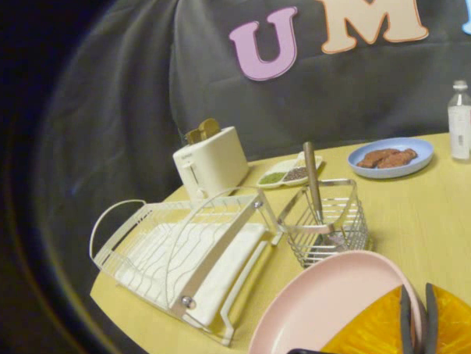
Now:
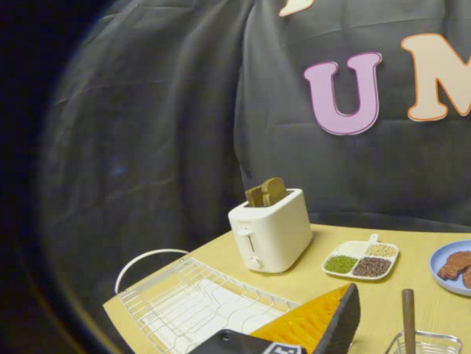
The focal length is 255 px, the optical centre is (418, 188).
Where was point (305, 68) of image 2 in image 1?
[230, 31]
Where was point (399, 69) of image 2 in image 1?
[313, 16]
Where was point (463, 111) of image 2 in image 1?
[370, 40]
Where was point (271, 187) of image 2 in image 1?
[207, 126]
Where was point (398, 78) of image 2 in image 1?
[312, 23]
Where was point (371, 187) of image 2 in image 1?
[297, 120]
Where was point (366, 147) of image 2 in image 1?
[288, 86]
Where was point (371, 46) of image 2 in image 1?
[288, 3]
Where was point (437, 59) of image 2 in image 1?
[344, 3]
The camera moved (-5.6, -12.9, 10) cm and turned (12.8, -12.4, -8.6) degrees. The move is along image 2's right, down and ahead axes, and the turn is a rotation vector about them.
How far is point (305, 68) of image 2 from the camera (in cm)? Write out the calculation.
Same point in image 1: (230, 31)
Lens distortion: too large to triangulate
Depth by eye ≈ 75.4 cm
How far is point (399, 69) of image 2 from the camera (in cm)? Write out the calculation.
Same point in image 1: (313, 16)
Lens distortion: too large to triangulate
Depth by eye ≈ 70.3 cm
